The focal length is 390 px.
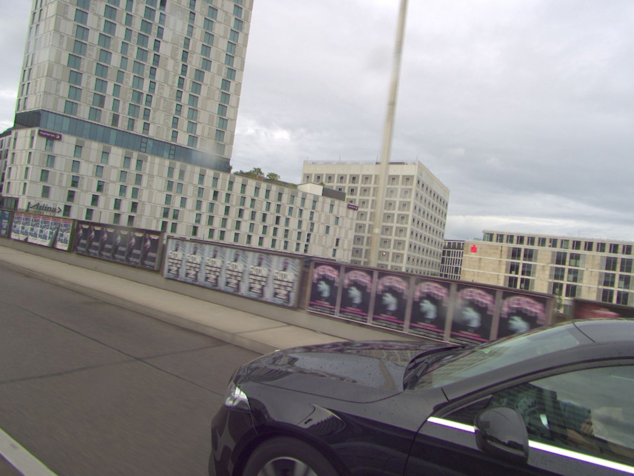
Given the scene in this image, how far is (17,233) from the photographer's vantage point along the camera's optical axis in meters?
13.1

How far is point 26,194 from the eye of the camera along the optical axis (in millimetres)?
76624

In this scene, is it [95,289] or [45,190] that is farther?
[45,190]

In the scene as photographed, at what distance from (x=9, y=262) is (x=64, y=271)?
1.54m

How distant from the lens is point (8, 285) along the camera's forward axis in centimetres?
795

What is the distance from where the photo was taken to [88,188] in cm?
8031

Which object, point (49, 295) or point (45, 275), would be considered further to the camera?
point (45, 275)

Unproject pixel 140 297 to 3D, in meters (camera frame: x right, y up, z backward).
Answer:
(-3.47, -1.13, -7.81)

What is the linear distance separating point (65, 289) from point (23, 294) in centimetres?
122

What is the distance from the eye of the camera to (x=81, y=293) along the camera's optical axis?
318 inches

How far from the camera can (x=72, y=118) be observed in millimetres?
78857

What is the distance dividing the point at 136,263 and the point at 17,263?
3.37m

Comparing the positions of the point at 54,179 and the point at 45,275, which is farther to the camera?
the point at 54,179

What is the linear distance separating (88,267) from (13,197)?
286 ft

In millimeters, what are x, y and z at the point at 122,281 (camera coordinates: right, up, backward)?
(-4665, -1010, -9519)

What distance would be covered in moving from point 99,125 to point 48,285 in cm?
8517

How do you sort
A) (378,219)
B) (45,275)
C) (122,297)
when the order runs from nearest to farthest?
1. (378,219)
2. (122,297)
3. (45,275)

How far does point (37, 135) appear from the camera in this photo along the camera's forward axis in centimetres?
7615

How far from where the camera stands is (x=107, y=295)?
25.1 feet

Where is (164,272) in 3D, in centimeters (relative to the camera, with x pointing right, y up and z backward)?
(-346, -76, -899)

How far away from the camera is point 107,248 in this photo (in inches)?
405

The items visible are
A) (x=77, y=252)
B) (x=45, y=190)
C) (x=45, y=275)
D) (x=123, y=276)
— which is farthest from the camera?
(x=45, y=190)

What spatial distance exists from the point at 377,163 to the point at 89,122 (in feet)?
293
